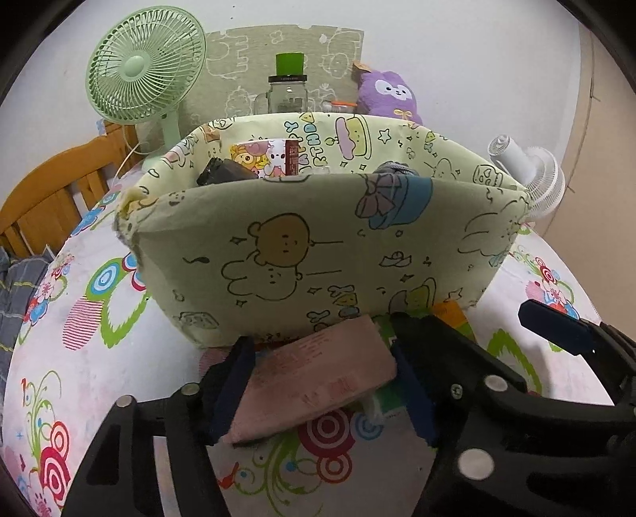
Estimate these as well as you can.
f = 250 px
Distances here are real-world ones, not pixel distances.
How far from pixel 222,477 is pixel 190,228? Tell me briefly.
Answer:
I get 11.5 centimeters.
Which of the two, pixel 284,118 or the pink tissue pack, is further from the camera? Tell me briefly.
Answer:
Pixel 284,118 is further.
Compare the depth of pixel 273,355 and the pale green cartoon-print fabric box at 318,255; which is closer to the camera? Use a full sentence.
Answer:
The pale green cartoon-print fabric box at 318,255 is in front.
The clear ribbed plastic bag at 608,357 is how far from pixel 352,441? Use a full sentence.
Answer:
I don't see any clear ribbed plastic bag in this image.
